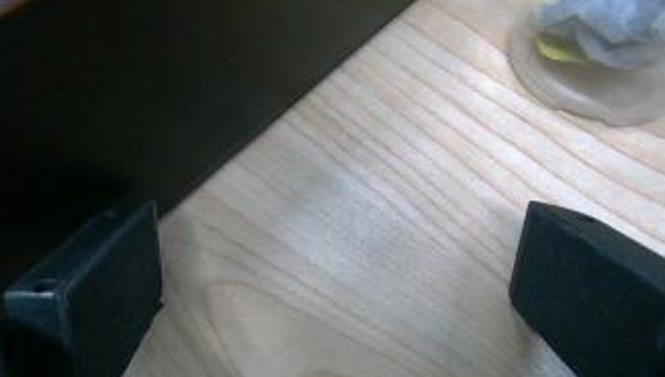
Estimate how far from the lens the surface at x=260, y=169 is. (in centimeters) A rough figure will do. About 12 centimeters from the camera.
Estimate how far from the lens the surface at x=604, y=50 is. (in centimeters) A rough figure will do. About 12 centimeters from the camera.
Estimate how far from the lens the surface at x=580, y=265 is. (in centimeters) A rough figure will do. About 7 centimeters from the camera.
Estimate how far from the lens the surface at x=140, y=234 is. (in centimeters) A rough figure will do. About 7 centimeters from the camera.
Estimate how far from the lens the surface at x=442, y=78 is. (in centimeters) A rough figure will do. About 14 centimeters from the camera.
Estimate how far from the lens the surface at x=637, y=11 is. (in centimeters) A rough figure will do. About 11 centimeters from the camera.
